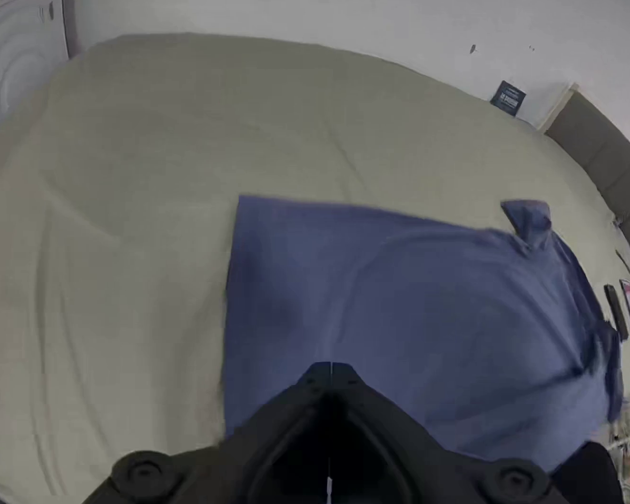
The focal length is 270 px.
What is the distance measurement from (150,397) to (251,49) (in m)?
0.789

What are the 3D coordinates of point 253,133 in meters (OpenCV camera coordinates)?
(-0.089, -0.168, 0.355)

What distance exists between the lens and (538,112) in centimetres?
92.5

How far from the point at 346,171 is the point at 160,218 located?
0.779ft

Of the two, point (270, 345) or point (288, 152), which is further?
point (288, 152)

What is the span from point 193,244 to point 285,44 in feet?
2.519

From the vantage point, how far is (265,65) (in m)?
0.523

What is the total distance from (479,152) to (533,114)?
3.180ft

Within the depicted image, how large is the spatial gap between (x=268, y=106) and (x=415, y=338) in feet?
1.331

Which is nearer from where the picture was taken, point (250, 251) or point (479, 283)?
point (250, 251)

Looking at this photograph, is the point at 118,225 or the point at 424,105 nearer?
the point at 118,225

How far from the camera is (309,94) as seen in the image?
18.22 inches

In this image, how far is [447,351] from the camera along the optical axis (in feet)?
0.795

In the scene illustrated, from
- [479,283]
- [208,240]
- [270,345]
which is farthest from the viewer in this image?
[479,283]

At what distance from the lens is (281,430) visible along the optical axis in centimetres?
6.6

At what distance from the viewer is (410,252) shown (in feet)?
0.980

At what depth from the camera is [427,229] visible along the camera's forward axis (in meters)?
0.325

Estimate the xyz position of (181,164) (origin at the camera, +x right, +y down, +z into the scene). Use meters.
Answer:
(-0.165, -0.106, 0.297)

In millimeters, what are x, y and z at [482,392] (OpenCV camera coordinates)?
(173, 149, 221)

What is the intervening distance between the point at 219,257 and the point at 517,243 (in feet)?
1.449

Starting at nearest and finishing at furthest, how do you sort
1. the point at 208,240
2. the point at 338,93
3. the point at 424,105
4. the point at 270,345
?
1. the point at 270,345
2. the point at 208,240
3. the point at 338,93
4. the point at 424,105

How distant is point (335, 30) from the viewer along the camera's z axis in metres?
0.740

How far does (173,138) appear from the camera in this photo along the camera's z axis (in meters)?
0.321
